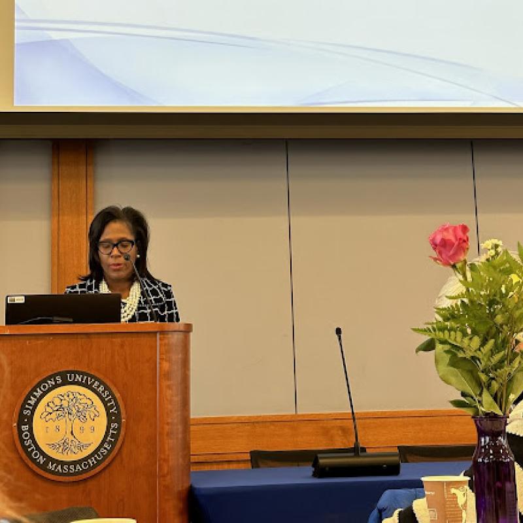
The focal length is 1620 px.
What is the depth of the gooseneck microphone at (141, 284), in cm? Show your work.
Edge pixels: (137, 254), (139, 321)
Actual span across the line of sight: about 23.8 cm
Span in the image = sqrt((139 - 137)^2 + (321 - 254)^2) = 67 px
Distance = focal length * actual span / span in the image = 1620 * 23.8 / 67 = 575.5 cm
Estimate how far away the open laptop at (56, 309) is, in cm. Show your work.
Edge pixels: (5, 309), (121, 308)
Actual span across the line of sight: about 35.1 cm
Span in the image = sqrt((121 - 5)^2 + (309 - 308)^2) = 116 px
Distance = focal length * actual span / span in the image = 1620 * 35.1 / 116 = 490.2 cm
